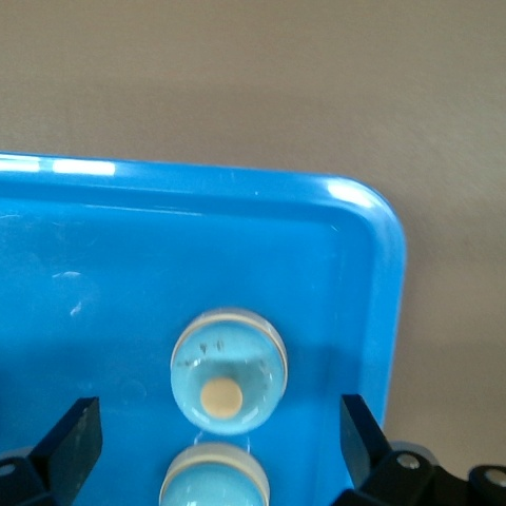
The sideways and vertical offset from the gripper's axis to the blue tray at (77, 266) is 8.4 centimeters to the left and 4.5 centimeters up.
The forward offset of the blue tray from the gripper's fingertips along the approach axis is 7.2 centimeters.
